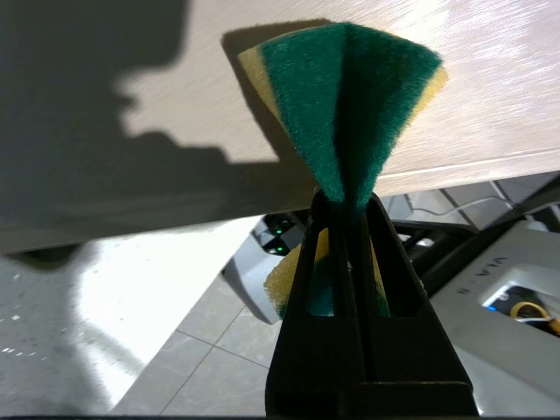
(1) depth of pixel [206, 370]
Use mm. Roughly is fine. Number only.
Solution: 1216
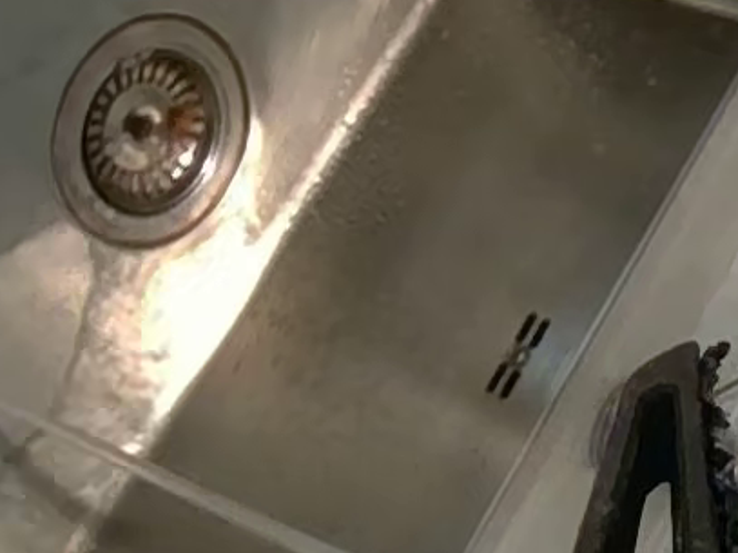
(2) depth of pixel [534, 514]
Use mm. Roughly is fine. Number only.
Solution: 581
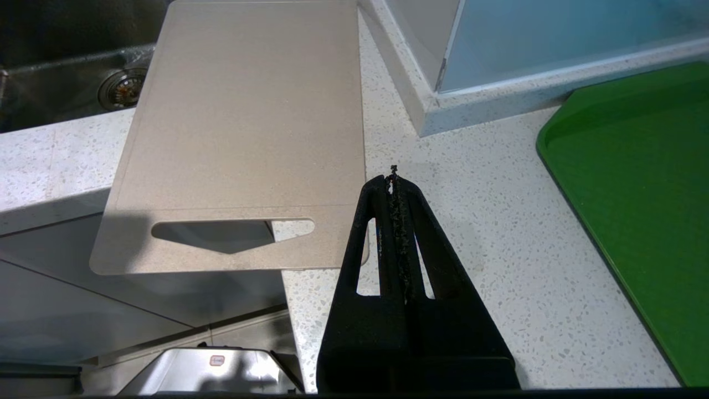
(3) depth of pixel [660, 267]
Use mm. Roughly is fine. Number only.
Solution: 317
